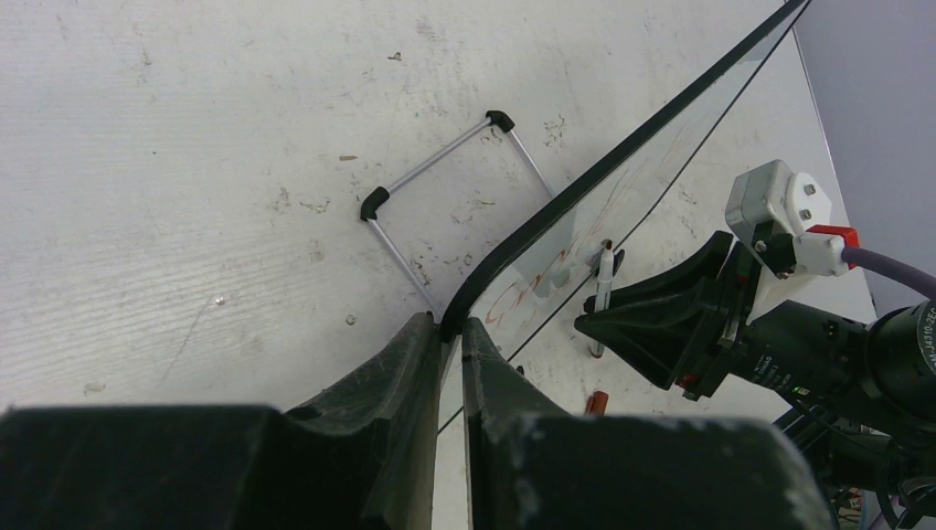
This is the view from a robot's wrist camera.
Estimate the left/right move needed to align the gripper with the white marker at 606,267. Use cm.
Answer: right: 10.8
Tell me how much farther the gripper must advance to line up with the white marker at 606,267. Use cm.
Answer: 14.6
